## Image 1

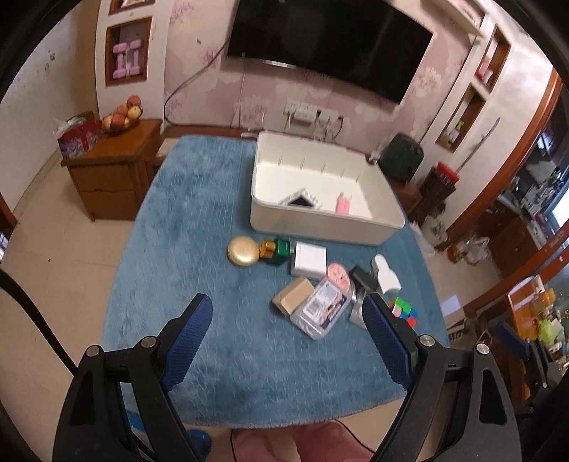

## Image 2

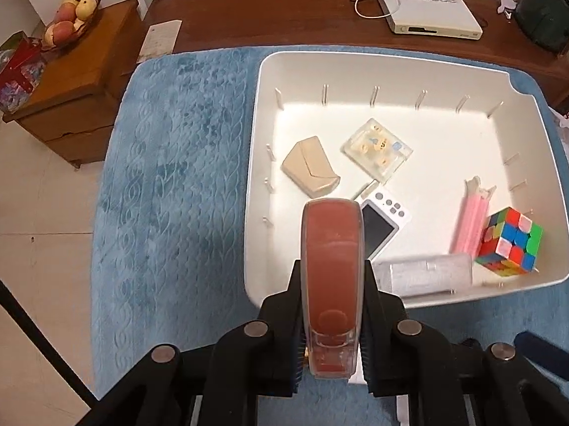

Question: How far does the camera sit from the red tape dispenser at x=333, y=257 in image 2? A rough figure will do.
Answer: 8 cm

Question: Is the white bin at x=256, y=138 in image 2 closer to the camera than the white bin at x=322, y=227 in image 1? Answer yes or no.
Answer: yes

